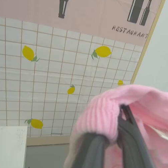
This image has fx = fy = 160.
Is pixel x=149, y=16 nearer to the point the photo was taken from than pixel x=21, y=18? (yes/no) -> No.
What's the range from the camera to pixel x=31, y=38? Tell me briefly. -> Approximately 23.2 inches.
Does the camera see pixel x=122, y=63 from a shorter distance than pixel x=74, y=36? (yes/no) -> No.
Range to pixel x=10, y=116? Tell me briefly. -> Around 28.8 inches.
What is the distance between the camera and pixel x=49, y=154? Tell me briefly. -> Depth: 33.0 inches.
